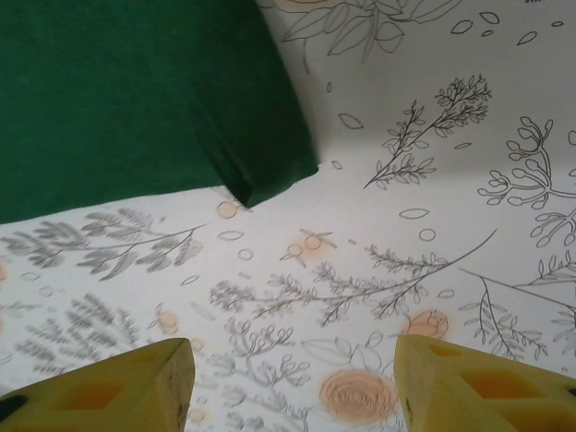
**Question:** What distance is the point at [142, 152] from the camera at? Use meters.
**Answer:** 0.151 m.

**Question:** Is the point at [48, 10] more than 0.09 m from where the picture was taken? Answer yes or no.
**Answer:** Yes.

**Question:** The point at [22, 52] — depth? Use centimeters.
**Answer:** 14.3 cm.

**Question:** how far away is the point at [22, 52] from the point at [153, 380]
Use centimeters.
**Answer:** 14.6 cm.

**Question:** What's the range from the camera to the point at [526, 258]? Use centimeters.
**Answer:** 14.5 cm.

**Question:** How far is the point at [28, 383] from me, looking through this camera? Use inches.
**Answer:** 8.9 in.

